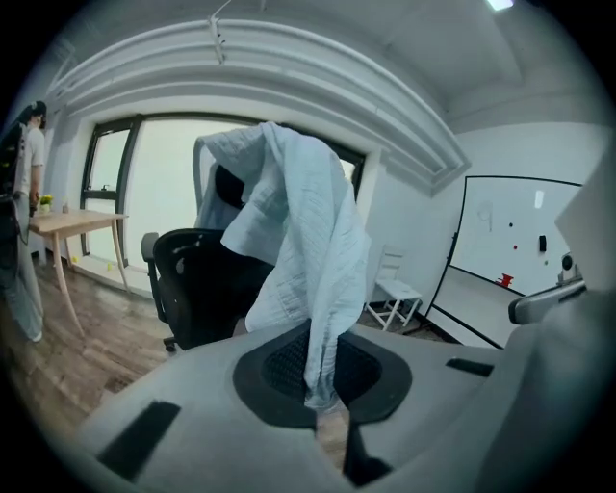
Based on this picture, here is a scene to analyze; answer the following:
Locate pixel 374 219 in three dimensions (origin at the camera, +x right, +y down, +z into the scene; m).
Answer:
(0.602, -0.271, 1.321)

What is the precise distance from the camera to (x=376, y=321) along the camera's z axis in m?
1.403

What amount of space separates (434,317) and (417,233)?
3.351 ft

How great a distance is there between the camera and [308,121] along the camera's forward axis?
1013mm

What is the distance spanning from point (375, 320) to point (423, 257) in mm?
959

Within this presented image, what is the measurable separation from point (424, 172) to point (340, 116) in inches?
48.65

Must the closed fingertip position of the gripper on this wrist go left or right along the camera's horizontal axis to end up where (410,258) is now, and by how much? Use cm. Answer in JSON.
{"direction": "right", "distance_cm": 122.8}

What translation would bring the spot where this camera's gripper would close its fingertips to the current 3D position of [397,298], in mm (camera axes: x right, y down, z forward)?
(788, 420, 1087)

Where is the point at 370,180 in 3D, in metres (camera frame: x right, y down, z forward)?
(0.564, -0.651, 1.291)

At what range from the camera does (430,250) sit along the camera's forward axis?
1.460 metres

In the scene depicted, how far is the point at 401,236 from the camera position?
1.499 meters

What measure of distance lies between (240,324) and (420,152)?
2174mm

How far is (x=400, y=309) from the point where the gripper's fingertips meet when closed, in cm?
198.2

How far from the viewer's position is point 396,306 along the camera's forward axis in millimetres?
1214

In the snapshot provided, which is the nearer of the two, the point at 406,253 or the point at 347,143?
the point at 347,143

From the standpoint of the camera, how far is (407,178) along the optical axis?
1.348 metres

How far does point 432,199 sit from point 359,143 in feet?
3.833

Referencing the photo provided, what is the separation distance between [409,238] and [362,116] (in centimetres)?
139.4

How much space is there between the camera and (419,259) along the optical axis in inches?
62.31

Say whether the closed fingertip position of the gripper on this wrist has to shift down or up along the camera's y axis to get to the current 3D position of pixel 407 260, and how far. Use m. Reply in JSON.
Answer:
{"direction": "down", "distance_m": 0.112}

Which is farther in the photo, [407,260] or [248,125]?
[407,260]

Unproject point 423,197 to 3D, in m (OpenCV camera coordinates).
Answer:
(1.353, -0.604, 1.475)

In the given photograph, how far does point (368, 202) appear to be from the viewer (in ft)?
4.227

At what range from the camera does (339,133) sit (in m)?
1.103

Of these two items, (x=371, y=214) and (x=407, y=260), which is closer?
(x=371, y=214)
